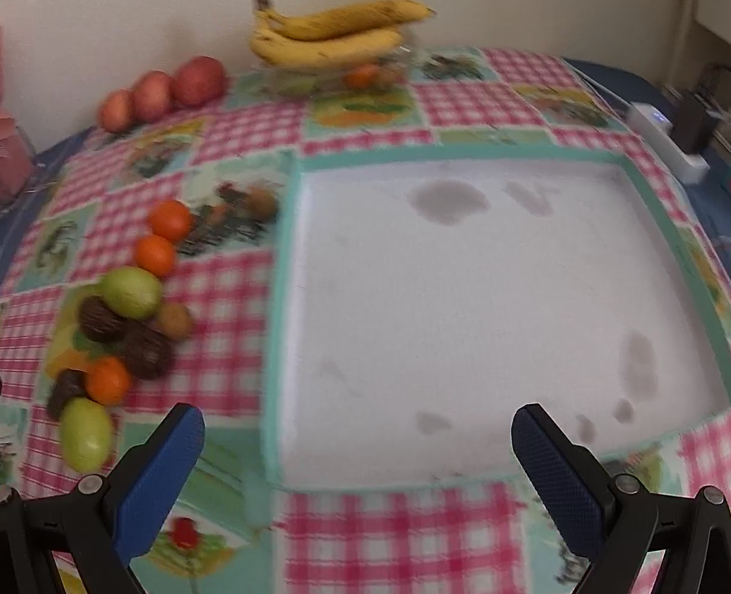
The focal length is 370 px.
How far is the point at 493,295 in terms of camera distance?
22.2 cm

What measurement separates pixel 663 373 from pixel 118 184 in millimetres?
549

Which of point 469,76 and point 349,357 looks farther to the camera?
point 469,76

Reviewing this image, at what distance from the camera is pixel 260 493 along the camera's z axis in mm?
174

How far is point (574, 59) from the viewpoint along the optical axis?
0.43 meters

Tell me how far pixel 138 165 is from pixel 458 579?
0.49m

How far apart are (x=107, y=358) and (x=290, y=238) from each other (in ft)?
0.50

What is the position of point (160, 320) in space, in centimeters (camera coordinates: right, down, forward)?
(-13.7, 1.6, 21.6)

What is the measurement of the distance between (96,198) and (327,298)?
1.120 feet

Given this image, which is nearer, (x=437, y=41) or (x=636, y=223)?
(x=636, y=223)

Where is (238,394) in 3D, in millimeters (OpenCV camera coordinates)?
(-77, 59, 207)

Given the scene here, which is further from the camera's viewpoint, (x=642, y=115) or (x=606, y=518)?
(x=642, y=115)

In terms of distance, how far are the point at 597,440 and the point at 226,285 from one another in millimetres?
265

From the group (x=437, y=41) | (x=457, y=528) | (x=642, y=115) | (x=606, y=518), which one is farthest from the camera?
(x=437, y=41)

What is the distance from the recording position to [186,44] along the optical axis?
0.42 m

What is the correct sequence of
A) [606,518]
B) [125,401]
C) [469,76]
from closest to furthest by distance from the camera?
[606,518] → [125,401] → [469,76]

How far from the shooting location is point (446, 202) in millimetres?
268

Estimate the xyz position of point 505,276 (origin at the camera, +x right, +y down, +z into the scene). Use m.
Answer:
(0.093, -0.014, 0.229)

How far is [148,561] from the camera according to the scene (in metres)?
0.15

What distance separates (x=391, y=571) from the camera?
14.6cm

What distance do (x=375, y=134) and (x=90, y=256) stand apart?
31.0 cm

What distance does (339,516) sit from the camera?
0.541 feet

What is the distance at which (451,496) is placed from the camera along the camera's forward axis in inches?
6.49
